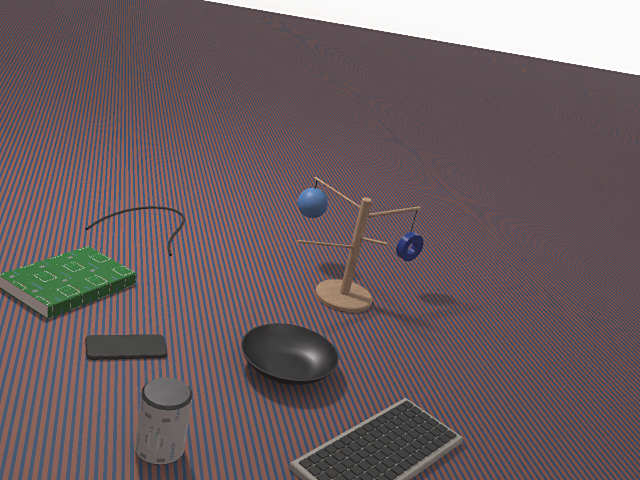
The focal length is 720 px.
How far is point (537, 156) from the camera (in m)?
3.180
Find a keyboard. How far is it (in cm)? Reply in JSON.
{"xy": [381, 447], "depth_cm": 118.4}
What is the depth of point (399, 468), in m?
1.145
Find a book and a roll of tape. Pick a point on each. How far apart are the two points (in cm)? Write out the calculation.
Book: pixel (66, 281), depth ≈ 142.9 cm
Roll of tape: pixel (414, 249), depth ≈ 170.7 cm
Difference in the image plane ≈ 72.6 cm
Depth difference = 170.7 − 142.9 = 27.8 cm
Distance = √(difference in the image plane² + depth difference²) = √(72.6² + 27.8²) = 77.7 cm
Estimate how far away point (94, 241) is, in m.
1.662
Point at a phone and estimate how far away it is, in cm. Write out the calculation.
Location: (125, 347)
Edge pixels: (86, 347), (165, 346)
Apparent span = √((165 − 86)² + (347 − 346)²) = 79 px
Real span ≈ 13.8 cm
Distance from the camera = focal length × real span ÷ apparent span = 720 × 13.8 ÷ 79 = 125.8 cm
